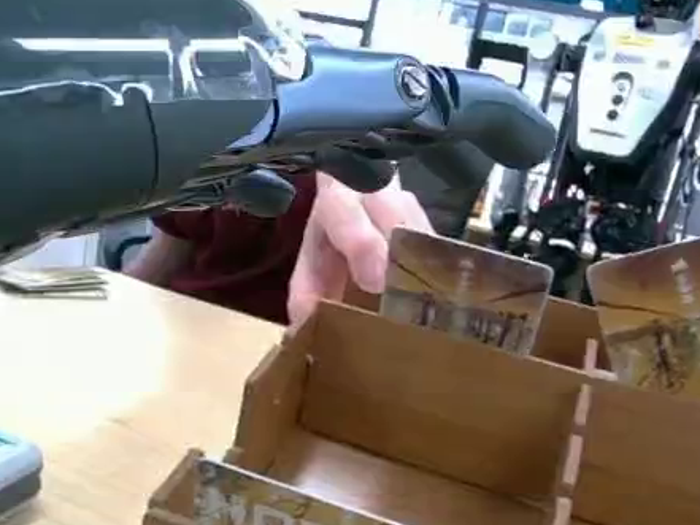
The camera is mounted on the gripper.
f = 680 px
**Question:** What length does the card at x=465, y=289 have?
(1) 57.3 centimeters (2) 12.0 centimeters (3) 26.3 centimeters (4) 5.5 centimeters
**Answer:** 4

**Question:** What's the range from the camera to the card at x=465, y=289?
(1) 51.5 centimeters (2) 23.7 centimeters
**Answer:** 2

